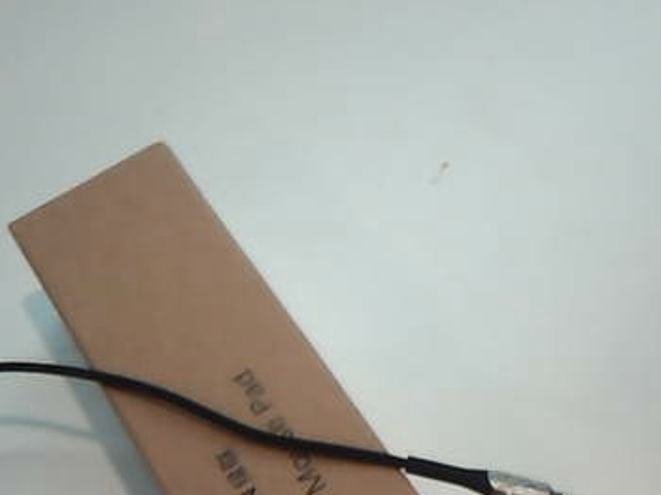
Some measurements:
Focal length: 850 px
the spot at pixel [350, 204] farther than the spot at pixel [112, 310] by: 96 mm
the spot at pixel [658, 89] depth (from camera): 412 mm
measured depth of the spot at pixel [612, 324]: 352 mm
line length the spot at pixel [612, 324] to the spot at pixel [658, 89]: 127 mm
